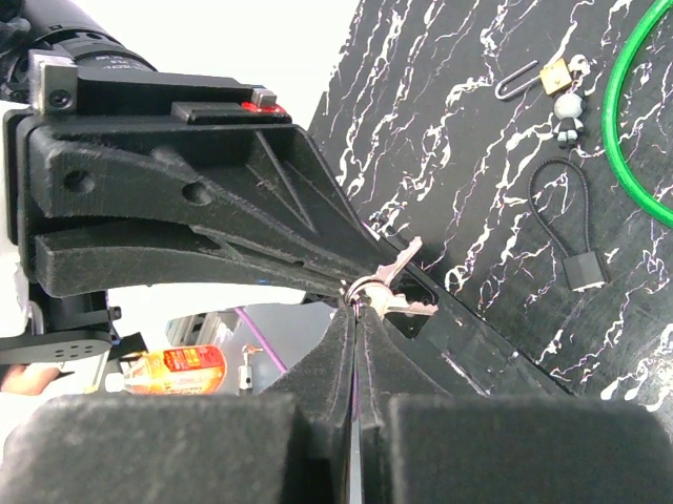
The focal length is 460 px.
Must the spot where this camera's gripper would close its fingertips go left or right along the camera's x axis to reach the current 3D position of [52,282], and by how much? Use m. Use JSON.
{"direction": "left", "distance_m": 0.098}

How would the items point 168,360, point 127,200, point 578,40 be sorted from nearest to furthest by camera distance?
point 127,200
point 578,40
point 168,360

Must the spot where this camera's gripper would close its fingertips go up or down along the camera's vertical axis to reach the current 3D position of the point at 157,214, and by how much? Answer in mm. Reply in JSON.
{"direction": "up", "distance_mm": 33}

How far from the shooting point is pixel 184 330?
1.016m

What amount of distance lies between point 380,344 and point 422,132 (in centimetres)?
52.1

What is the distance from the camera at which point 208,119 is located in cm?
16.6

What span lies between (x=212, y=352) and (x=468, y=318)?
1.831ft

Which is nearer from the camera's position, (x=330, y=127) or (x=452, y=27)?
(x=452, y=27)

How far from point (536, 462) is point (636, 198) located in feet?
1.467

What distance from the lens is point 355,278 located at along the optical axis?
0.560 ft

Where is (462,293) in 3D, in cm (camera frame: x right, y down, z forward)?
(14.8, 4.9, 52.8)

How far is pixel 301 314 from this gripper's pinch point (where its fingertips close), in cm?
60.6

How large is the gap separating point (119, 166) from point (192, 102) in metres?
0.048

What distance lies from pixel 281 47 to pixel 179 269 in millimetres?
633

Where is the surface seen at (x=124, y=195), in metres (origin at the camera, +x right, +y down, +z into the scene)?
(-0.064, -0.017, 0.141)

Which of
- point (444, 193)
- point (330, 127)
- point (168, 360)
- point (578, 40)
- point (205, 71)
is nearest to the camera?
point (578, 40)

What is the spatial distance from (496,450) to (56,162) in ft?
0.446

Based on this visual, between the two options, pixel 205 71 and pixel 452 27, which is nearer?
pixel 452 27

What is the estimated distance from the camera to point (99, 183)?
5.36 inches

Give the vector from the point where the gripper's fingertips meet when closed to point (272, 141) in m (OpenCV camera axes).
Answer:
(-0.032, -0.065, 0.037)

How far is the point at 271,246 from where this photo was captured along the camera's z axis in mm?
163

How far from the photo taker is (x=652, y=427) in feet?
0.103

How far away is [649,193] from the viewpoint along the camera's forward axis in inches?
15.35

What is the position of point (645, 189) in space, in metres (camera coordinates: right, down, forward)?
(0.279, -0.057, 0.394)

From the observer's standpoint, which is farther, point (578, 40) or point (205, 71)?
point (205, 71)

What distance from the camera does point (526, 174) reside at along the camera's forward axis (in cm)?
47.9

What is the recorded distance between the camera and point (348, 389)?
0.267 ft
